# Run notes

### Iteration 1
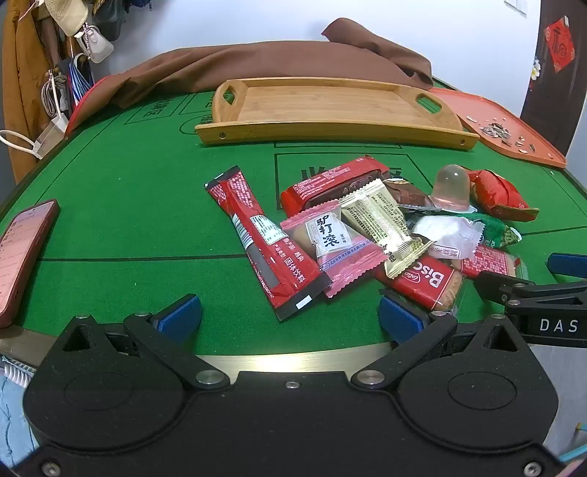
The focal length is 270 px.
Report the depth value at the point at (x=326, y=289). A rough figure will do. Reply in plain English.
The point at (x=326, y=289) has a depth from the camera of 6 inches.
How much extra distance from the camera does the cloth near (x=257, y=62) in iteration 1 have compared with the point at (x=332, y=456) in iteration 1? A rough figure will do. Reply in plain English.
The range offset of the cloth near (x=257, y=62) in iteration 1 beyond the point at (x=332, y=456) in iteration 1 is 18 inches.

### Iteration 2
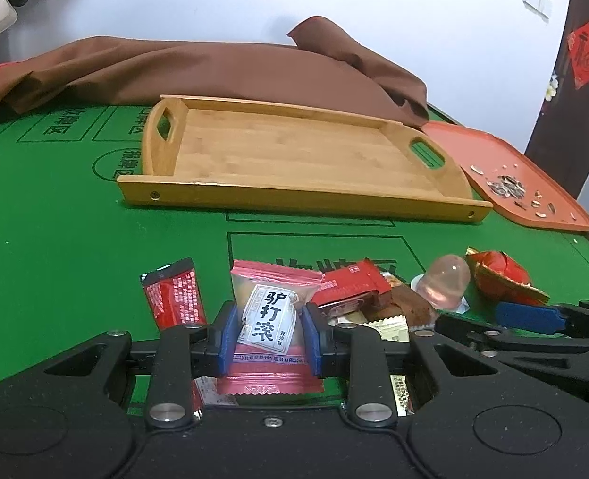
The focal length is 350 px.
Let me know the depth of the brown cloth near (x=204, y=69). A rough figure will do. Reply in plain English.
The distance from the camera to the brown cloth near (x=204, y=69) is 19 inches.
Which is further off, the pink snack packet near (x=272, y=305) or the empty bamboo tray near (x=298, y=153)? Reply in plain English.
Between the pink snack packet near (x=272, y=305) and the empty bamboo tray near (x=298, y=153), the object deeper in the scene is the empty bamboo tray.
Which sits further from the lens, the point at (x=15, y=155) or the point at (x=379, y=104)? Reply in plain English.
From the camera's viewpoint, the farther of the point at (x=379, y=104) and the point at (x=15, y=155) is the point at (x=379, y=104).

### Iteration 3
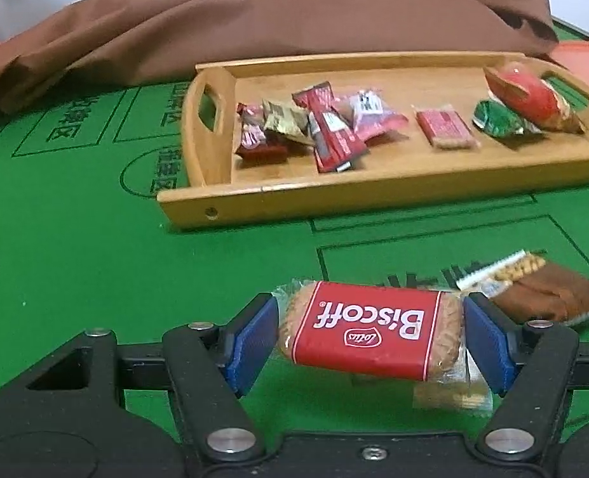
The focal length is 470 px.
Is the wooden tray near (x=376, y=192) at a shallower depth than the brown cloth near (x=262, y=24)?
Yes

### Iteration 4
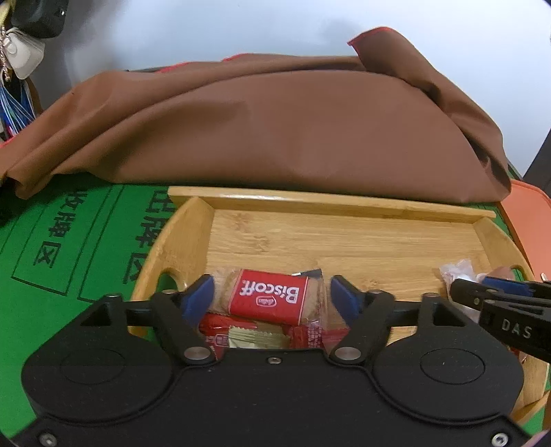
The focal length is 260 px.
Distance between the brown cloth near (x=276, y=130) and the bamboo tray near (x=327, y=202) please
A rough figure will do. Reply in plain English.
The distance of the brown cloth near (x=276, y=130) from the bamboo tray near (x=327, y=202) is about 3 inches.
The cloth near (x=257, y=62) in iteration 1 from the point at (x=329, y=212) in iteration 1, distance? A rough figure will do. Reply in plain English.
Measured point to point, the cloth near (x=257, y=62) in iteration 1 and the point at (x=329, y=212) in iteration 1 are 18 inches apart.
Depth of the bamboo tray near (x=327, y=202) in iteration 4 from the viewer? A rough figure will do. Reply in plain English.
The range from the camera to the bamboo tray near (x=327, y=202) in iteration 4 is 9 inches.
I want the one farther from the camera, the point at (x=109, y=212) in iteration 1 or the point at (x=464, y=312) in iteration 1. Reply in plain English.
Between the point at (x=109, y=212) in iteration 1 and the point at (x=464, y=312) in iteration 1, the more distant from the lens is the point at (x=109, y=212) in iteration 1.
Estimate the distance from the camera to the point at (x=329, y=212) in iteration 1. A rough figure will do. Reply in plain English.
The distance from the camera to the point at (x=329, y=212) in iteration 1 is 7 inches.
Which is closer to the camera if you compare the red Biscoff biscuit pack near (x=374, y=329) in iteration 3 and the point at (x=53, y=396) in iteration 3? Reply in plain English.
Out of the red Biscoff biscuit pack near (x=374, y=329) in iteration 3 and the point at (x=53, y=396) in iteration 3, closest to the camera is the point at (x=53, y=396) in iteration 3.
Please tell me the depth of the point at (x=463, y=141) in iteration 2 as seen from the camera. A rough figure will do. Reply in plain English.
The camera sees the point at (x=463, y=141) in iteration 2 at a depth of 24 inches.
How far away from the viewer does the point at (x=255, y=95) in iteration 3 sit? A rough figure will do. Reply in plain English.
Measured from the camera, the point at (x=255, y=95) in iteration 3 is 17 inches away.
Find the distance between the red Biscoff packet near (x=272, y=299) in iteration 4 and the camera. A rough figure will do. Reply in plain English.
Along the camera's viewing axis, the red Biscoff packet near (x=272, y=299) in iteration 4 is 6 inches out.
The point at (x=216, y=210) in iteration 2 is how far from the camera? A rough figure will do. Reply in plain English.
Seen from the camera, the point at (x=216, y=210) in iteration 2 lies at a depth of 12 inches.
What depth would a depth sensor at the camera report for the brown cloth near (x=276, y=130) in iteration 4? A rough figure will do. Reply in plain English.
Measured from the camera, the brown cloth near (x=276, y=130) in iteration 4 is 9 inches away.
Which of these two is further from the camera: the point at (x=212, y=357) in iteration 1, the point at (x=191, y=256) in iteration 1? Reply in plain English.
In terms of distance to the camera, between the point at (x=212, y=357) in iteration 1 and the point at (x=191, y=256) in iteration 1 the larger belongs to the point at (x=191, y=256) in iteration 1.
